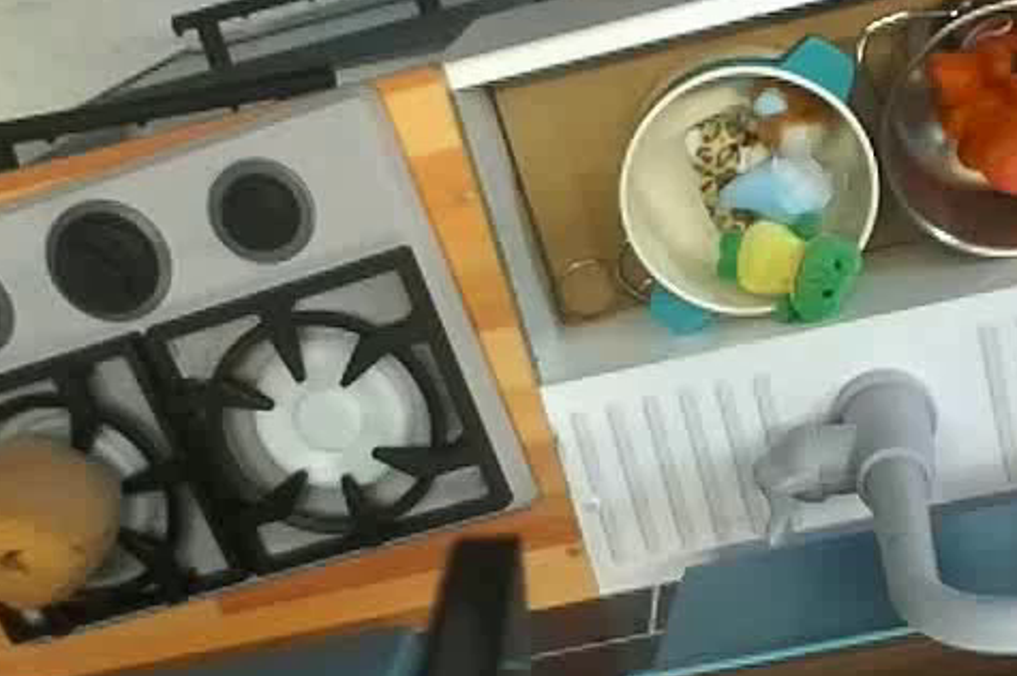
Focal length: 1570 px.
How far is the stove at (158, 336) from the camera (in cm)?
79.0
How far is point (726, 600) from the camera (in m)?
0.748
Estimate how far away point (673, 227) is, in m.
0.795
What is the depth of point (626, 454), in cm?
78.1
